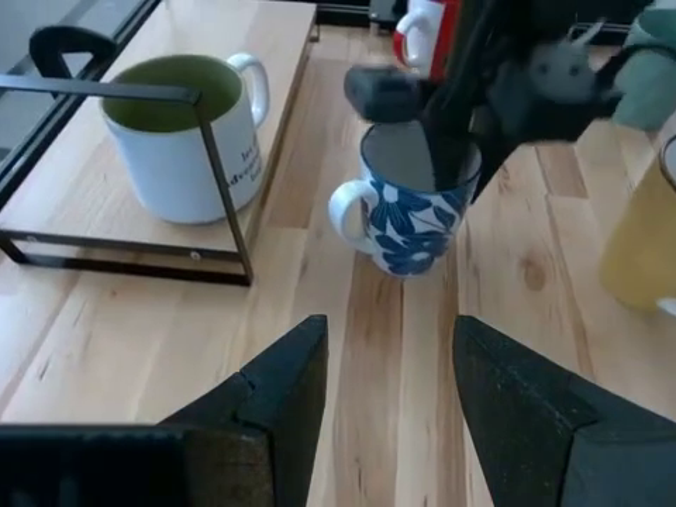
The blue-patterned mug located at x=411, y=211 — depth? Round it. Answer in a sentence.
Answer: The blue-patterned mug located at x=411, y=211 appears at a camera distance of 0.30 meters.
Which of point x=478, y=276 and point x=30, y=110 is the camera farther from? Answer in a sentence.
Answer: As for point x=478, y=276 and point x=30, y=110, the farther away is point x=30, y=110.
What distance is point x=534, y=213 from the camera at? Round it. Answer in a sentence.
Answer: Point x=534, y=213 is at a depth of 0.42 meters.
